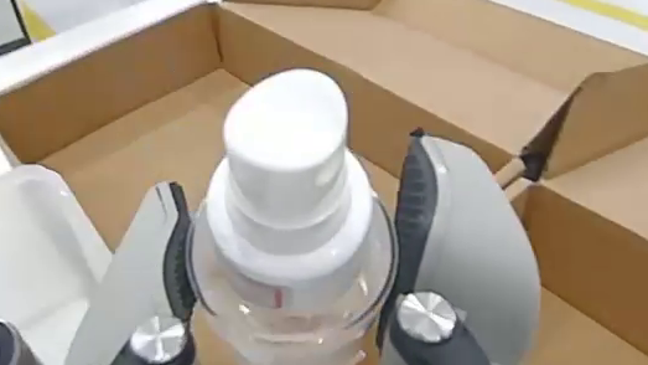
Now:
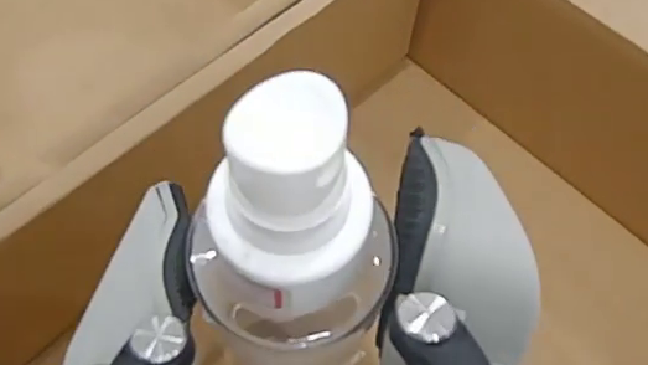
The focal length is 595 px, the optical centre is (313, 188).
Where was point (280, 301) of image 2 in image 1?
moved
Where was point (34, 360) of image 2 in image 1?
out of view
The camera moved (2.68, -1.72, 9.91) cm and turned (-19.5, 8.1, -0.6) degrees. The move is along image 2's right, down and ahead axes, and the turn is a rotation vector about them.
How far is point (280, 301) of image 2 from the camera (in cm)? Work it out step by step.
Same point in image 1: it moved, so can't triangulate
Estimated depth ≈ 9.5 cm
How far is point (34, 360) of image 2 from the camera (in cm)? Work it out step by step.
Same point in image 1: out of view, so can't triangulate
Estimated depth ≈ 19.9 cm
